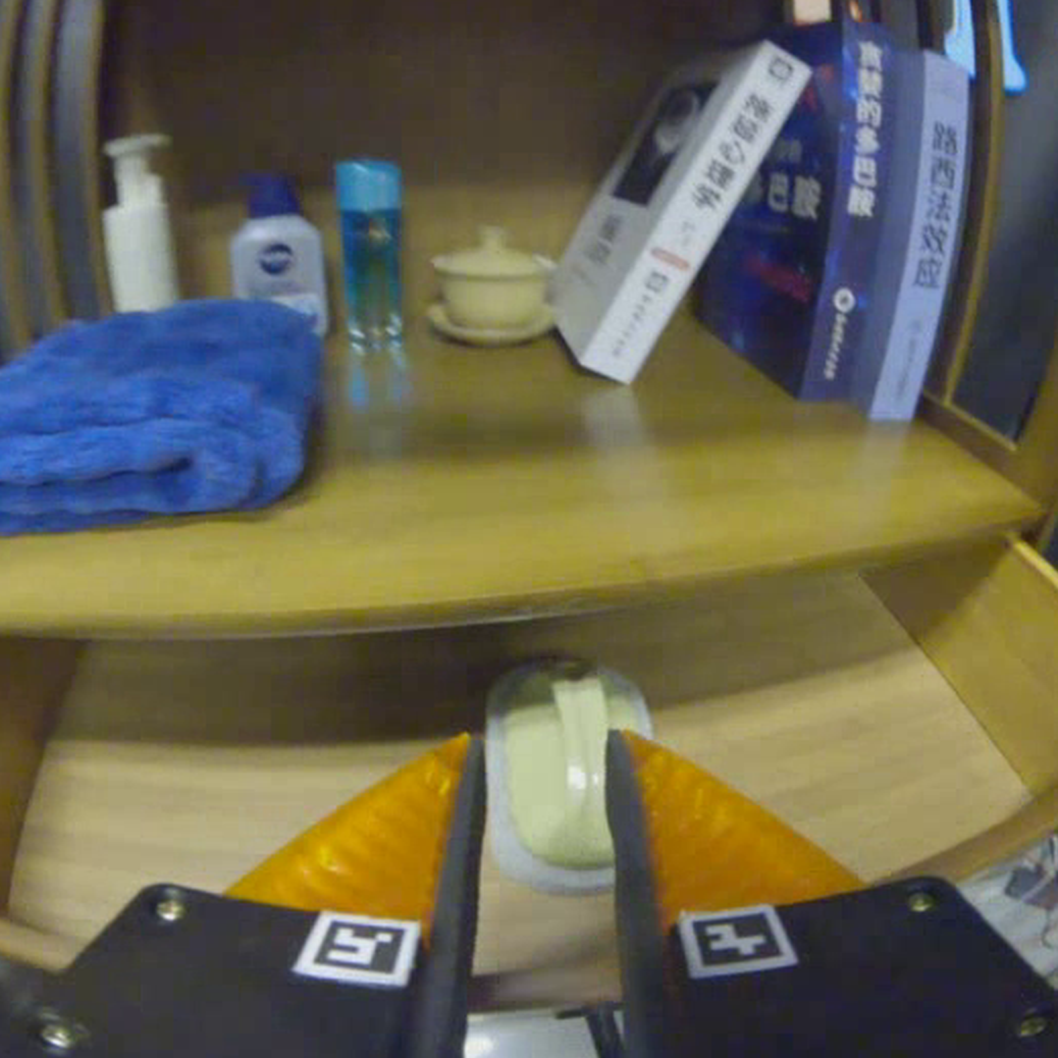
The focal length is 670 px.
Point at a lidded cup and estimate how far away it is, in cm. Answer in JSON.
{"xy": [492, 284], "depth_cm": 39.6}
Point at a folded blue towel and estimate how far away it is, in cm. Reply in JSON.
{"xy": [115, 412], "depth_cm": 21.7}
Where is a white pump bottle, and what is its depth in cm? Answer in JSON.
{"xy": [139, 225], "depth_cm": 33.7}
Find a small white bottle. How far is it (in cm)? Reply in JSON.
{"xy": [280, 255], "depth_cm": 39.0}
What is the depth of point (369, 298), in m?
0.41
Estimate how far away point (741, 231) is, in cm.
41.4
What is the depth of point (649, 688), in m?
0.33
